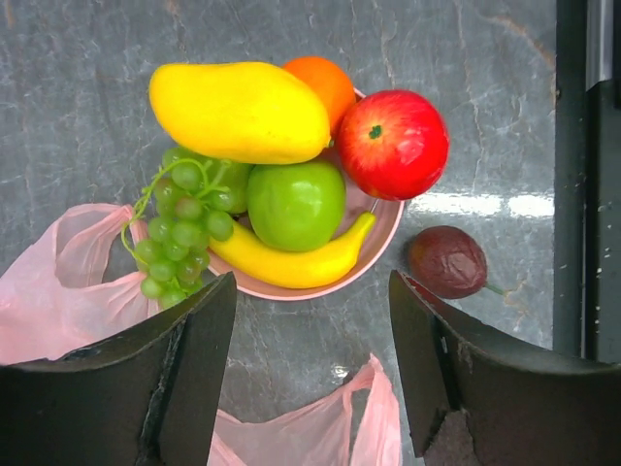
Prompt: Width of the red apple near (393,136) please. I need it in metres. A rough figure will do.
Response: 0.07 m

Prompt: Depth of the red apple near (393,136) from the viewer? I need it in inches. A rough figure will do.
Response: 10 in

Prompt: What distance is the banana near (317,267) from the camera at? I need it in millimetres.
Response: 303 mm

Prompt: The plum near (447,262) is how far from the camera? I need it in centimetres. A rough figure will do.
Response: 29 cm

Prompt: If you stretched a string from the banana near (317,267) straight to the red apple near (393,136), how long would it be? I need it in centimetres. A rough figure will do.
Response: 12 cm

